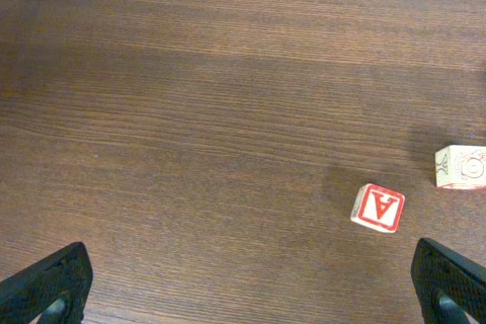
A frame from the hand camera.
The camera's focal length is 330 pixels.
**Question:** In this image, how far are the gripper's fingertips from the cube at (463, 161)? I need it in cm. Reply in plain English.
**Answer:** Estimated at 23.3 cm.

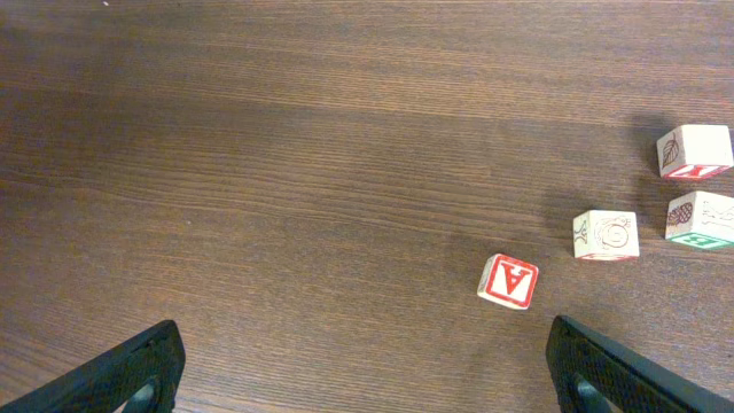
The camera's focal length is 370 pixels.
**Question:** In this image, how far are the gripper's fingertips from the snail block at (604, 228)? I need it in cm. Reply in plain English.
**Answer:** Estimated at 23.4 cm.

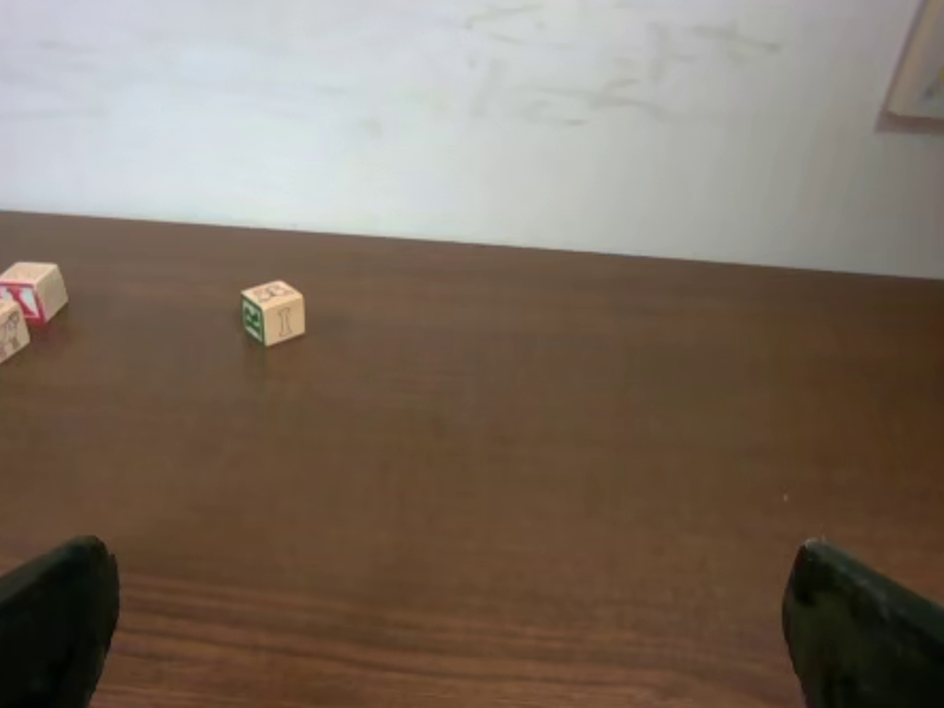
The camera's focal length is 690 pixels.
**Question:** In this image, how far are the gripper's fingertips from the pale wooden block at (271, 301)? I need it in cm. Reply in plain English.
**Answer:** Estimated at 38.0 cm.

